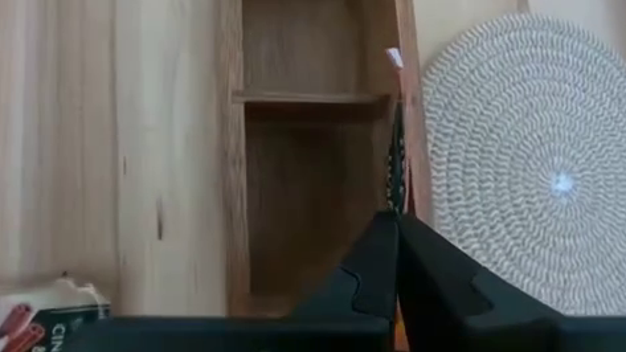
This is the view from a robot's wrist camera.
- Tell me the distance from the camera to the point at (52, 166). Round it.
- Approximately 18 cm.
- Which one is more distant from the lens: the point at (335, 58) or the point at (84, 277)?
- The point at (335, 58) is the more distant one.
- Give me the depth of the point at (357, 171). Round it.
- Estimated at 20 cm.
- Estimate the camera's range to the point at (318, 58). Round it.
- It's about 21 cm away.
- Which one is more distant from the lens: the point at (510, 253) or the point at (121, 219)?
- It's the point at (510, 253).
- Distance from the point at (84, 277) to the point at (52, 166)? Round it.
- I'd say 5 cm.
